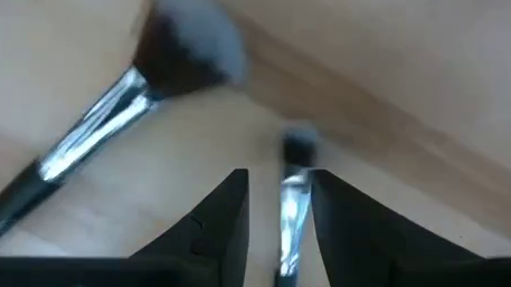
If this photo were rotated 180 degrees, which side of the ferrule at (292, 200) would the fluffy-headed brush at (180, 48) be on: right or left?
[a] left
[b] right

b

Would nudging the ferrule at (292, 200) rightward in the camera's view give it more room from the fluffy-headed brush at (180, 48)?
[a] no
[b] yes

b

